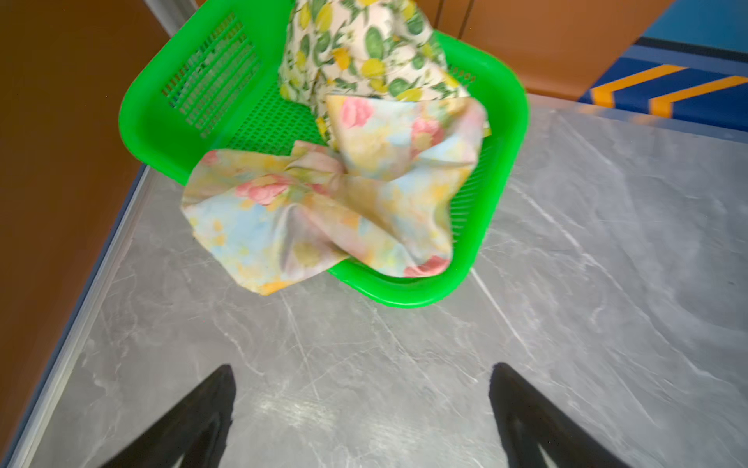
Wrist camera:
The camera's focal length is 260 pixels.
Considering the green basket near <170, 117> and the white lemon skirt near <355, 49>, which is farther from the gripper's fingertip position? -> the green basket
For the gripper to distance itself from the crumpled pastel flowered skirt near <331, 203>, does it need to move left or right? -> right
Destination is the crumpled pastel flowered skirt near <331, 203>. Moving the green basket near <170, 117> there: closer to the camera or farther from the camera? -> closer
Hey, in this wrist-cam shot, is the crumpled pastel flowered skirt near <331, 203> down or up from the white lemon skirt near <355, 49>? -> down
